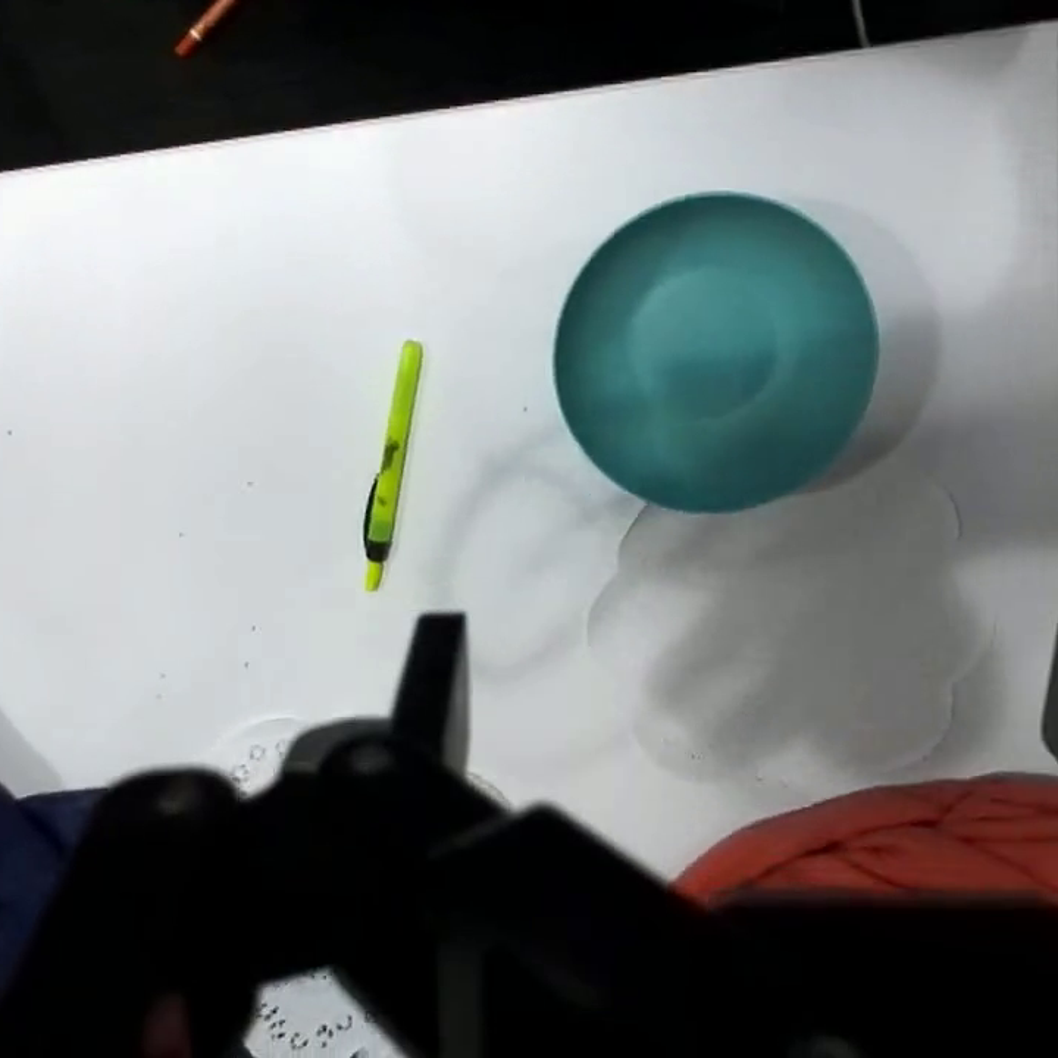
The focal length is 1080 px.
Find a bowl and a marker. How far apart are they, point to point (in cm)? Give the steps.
Bowl: pixel (716, 325), depth ≈ 64.0 cm
Marker: pixel (384, 497), depth ≈ 66.0 cm
Difference in the image plane ≈ 22.5 cm
Depth difference = 66.0 − 64.0 = 2.0 cm
Total distance = √(difference in the image plane² + depth difference²) = √(22.5² + 2.0²) = 22.6 cm
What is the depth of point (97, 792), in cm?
71.2
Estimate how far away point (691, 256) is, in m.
0.62
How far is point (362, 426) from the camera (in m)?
0.65
